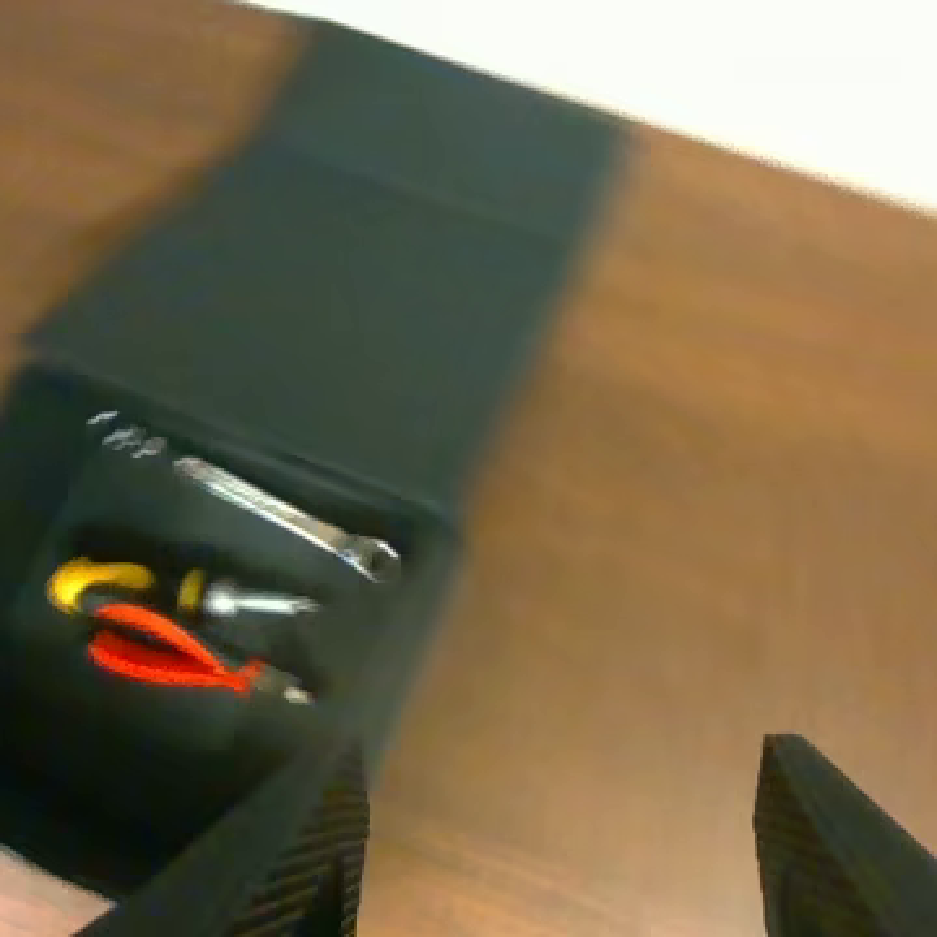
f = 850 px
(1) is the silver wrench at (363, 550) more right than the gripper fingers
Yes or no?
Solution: no
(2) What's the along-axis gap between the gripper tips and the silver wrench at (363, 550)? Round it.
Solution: approximately 29 cm
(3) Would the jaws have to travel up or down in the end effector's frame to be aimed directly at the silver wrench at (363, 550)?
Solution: down
